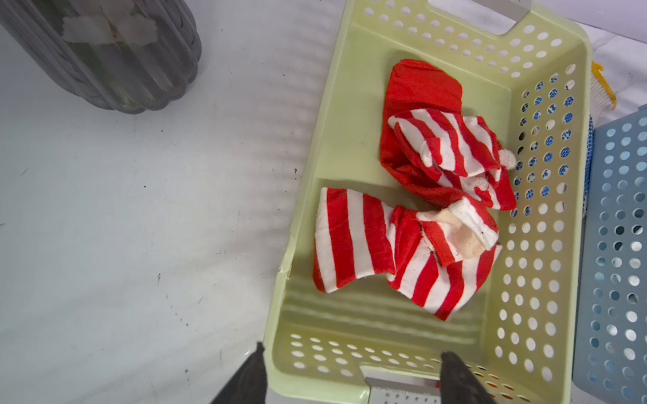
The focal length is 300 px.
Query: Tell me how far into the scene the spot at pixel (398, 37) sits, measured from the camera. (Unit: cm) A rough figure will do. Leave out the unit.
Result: 29
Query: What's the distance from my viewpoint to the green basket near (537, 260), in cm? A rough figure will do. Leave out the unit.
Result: 23
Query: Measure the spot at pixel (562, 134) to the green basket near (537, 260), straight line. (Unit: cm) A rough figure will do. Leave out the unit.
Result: 10
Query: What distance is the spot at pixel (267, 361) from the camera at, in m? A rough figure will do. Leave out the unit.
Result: 0.16
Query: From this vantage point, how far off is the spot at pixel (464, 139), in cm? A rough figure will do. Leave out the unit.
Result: 26
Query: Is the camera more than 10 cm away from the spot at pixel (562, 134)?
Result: yes
